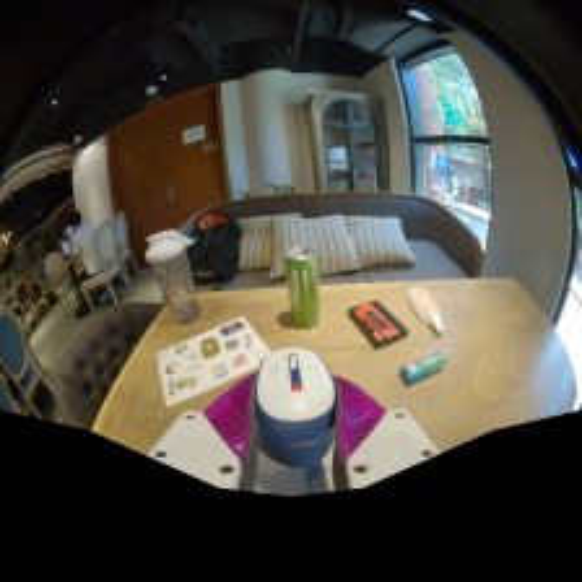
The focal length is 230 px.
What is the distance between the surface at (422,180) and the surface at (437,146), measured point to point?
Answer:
44.9 cm
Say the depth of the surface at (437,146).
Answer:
141.9 cm
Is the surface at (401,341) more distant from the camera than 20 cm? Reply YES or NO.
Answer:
YES
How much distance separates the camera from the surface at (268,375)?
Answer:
12.6 cm
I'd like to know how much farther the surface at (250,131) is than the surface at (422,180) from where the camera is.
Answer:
44.8 cm
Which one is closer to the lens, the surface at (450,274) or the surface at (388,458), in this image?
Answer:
the surface at (388,458)
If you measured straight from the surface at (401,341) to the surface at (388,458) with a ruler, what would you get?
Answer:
36.9 cm
